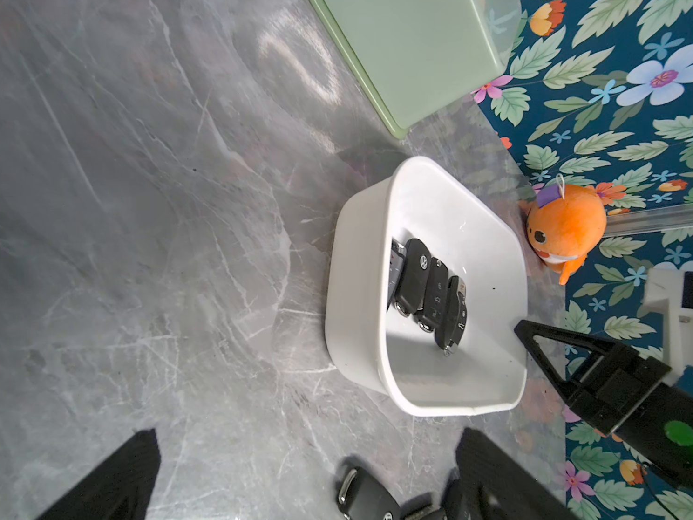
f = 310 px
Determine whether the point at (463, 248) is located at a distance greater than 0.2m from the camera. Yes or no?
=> yes
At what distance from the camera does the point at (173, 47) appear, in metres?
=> 0.171m
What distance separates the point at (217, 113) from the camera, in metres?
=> 0.187m
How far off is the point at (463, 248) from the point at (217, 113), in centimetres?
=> 27.5cm
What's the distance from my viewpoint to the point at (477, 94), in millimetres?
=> 509mm
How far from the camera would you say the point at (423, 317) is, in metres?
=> 0.301m
